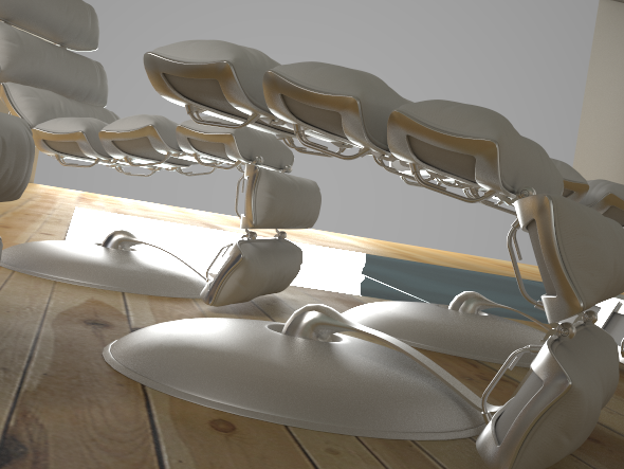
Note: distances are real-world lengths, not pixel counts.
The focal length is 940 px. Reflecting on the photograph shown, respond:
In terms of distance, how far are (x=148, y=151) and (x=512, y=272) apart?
4.46 m

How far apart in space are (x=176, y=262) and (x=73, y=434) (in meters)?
1.32

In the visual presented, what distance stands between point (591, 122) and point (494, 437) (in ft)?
25.8

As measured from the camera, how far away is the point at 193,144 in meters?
1.90

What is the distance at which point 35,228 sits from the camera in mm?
3130

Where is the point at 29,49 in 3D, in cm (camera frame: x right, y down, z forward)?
(-62, -41, 202)

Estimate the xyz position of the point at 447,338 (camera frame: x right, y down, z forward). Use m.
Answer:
(0.27, 0.20, 1.90)

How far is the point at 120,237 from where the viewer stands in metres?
2.15

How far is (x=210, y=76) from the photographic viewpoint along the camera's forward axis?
1.10 meters

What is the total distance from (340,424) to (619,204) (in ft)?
3.30

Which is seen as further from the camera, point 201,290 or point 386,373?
point 201,290

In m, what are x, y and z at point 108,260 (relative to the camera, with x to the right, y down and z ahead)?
(-0.44, 0.06, 2.01)

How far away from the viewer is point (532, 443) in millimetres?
956

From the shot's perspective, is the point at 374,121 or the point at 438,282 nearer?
the point at 374,121

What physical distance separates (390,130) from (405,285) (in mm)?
2452

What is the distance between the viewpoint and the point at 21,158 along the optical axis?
1.20m

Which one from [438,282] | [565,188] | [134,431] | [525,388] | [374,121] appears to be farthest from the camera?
[438,282]

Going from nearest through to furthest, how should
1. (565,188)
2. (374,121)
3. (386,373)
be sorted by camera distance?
1. (374,121)
2. (386,373)
3. (565,188)

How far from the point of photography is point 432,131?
3.25ft

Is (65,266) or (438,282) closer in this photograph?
(65,266)

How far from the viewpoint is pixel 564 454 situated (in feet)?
3.24

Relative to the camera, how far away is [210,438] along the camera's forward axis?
96 cm

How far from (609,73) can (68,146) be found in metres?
7.32
